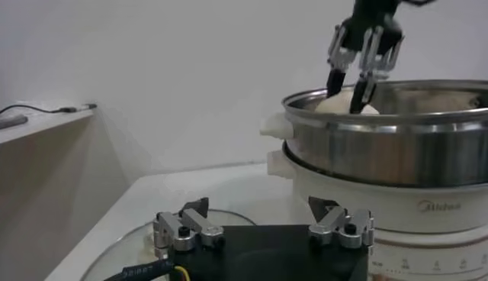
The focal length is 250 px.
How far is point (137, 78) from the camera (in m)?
0.669
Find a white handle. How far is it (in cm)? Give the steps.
Position in the image: (277, 127)
Endpoints: (261, 125), (292, 125)
Size in the image = 292 - 261 = 31 px
Physical size ≈ 4.5 cm
Depth = focal length * physical size / size in the image = 250 * 4.5 / 31 = 36.3 cm
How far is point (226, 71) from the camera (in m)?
0.663
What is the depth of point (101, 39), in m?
0.640
